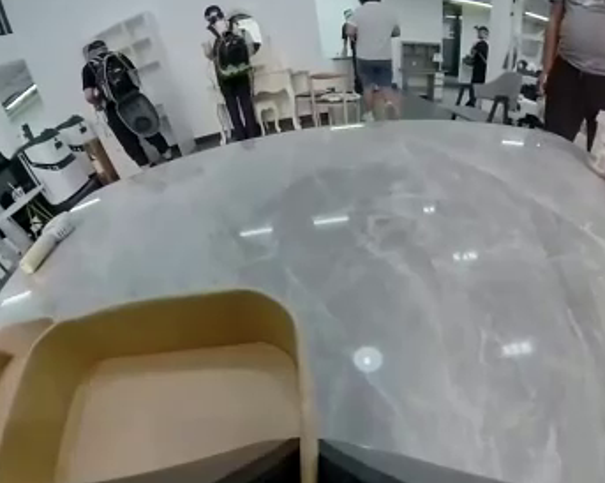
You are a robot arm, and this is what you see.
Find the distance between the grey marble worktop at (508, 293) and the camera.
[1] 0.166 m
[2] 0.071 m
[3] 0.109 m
[1] 0.166 m
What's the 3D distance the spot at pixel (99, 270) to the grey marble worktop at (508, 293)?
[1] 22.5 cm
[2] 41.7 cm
[2] 41.7 cm
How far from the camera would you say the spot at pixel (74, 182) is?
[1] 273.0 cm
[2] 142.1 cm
[1] 273.0 cm
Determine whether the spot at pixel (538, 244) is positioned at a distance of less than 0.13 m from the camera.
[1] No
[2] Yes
[1] No
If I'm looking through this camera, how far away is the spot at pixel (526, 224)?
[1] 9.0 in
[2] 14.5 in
[1] 9.0 in
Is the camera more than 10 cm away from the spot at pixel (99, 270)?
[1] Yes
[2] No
[1] Yes
